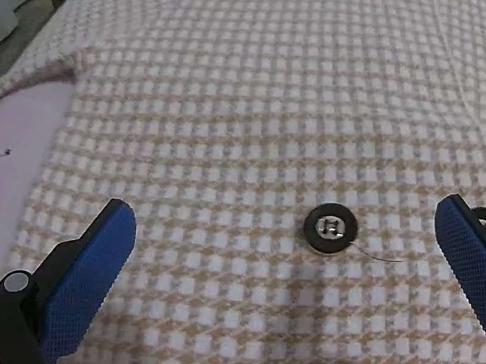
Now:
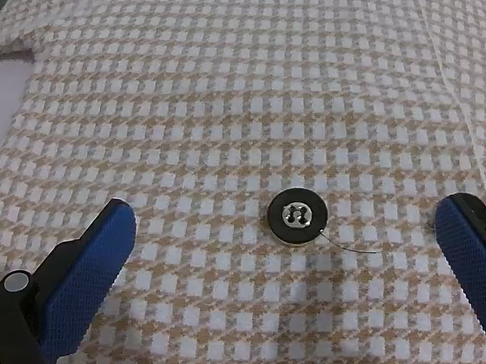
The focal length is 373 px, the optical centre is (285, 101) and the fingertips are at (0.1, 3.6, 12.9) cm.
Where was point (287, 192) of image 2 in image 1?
[322, 207]
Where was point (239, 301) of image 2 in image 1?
[276, 306]
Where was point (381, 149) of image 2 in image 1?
[406, 167]
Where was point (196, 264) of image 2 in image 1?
[238, 272]
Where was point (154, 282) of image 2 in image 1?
[198, 287]
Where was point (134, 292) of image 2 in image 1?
[179, 297]
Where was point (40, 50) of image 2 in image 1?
[82, 71]
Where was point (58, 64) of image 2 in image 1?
[100, 84]
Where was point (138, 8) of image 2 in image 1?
[177, 33]
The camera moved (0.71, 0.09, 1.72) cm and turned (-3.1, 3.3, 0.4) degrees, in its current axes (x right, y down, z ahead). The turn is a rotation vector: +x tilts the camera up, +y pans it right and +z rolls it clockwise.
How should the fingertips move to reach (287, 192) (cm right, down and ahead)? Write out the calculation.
Match in image 1: (322, 207)
Lens distortion: small
Without the rotation = (322, 207) rotated by (3.1, -3.3, -0.4) degrees = (301, 185)
Shift in x = 301 − 287 = 14 px
Pixels from centre = 301 − 285 = 16 px
Depth = (focal length × move right − pixels from centre × move ahead) / shift = (373 × 0.71 − 16 × 1.72) / 14 = (264.83 − 27.52) / 14 = 237.31 / 14 = 17.0 cm
Right of the camera ≈ 0.1 cm
Down from the camera ≈ 4.3 cm
Offset = (right, down, depth) − fingertips = (0.1, 4.3, 17.0) − (0.1, 3.6, 12.9) = (0.0, 0.7, 4.1) cm
Would the fingertips close on that exact spot? no
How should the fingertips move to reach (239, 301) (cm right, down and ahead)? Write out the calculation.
Match in image 1: (276, 306)
Lens distortion: significant, but it mostly cancels in the depth
Without the rotation = (276, 306) rotated by (3.1, -3.3, -0.4) degrees = (256, 281)
Shift in y = 281 − 301 = -20 px
Pixels from centre = 281 − 101 = 180 px
Depth = (focal length × move down − pixels from centre × move ahead) / shift = (373 × 0.09 − 180 × 1.72) / (-20) = (33.57 − 309.6) / (-20) = -276.03 / (-20) = 13.8 cm
Right of the camera ≈ -1.9 cm
Down from the camera ≈ 8.3 cm
Offset = (right, down, depth) − fingertips = (-1.9, 8.3, 13.8) − (0.1, 3.6, 12.9) = (-2.0, 4.7, 0.9) cm
Would the fingertips close on that exact spot? no
